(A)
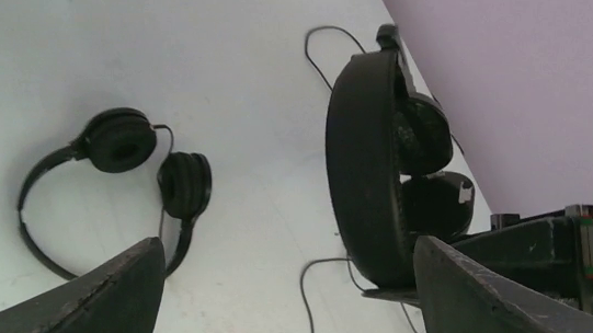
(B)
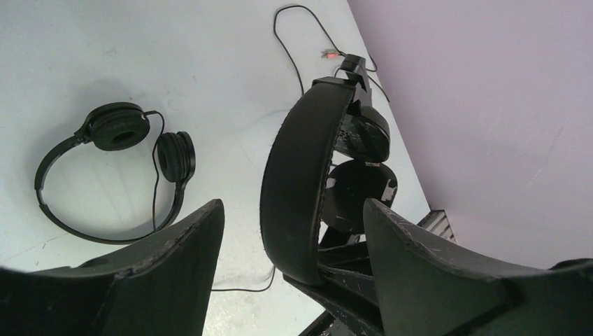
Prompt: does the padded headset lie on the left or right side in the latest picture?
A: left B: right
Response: A: left

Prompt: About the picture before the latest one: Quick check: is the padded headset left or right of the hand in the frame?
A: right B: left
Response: B: left

